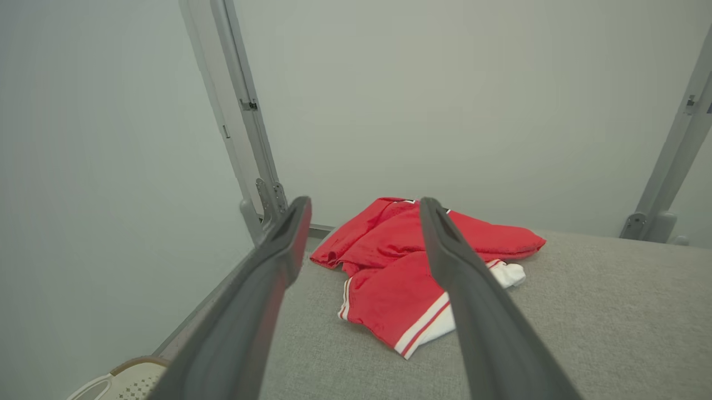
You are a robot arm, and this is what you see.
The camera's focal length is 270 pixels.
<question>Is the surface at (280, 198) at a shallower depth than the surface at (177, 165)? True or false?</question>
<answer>False</answer>
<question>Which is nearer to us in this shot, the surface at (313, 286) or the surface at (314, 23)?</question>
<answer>The surface at (313, 286)</answer>
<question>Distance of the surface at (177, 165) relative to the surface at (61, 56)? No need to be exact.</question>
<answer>Approx. 26 cm</answer>
